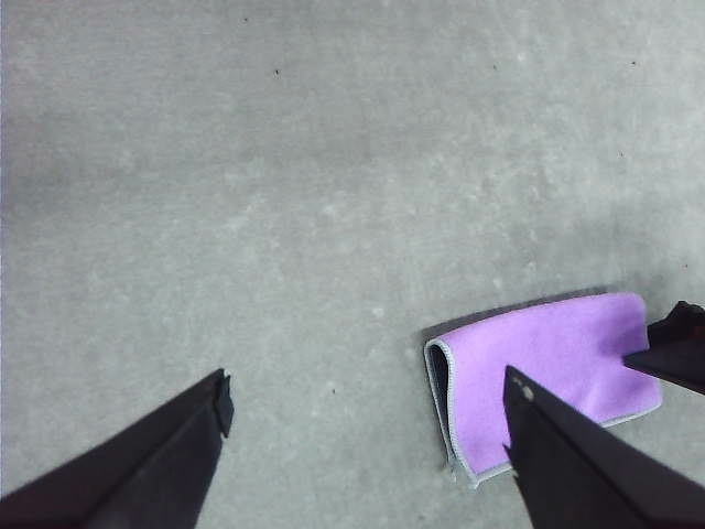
How much larger is the depth of the surface at x=568, y=367 than that of the surface at x=112, y=169? Answer in a sentence.
How much farther the surface at x=568, y=367 is than the surface at x=112, y=169 from the camera: 132 mm.
What's the depth of the cloth seen at x=551, y=364 in this frame? Answer in a sentence.
The distance from the camera to the cloth seen at x=551, y=364 comes out to 443 mm.
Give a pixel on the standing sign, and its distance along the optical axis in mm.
I don't see the standing sign anywhere in the frame.
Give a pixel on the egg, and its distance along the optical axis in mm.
I can't find the egg in this picture.
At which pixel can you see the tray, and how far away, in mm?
I can't find the tray in this picture.
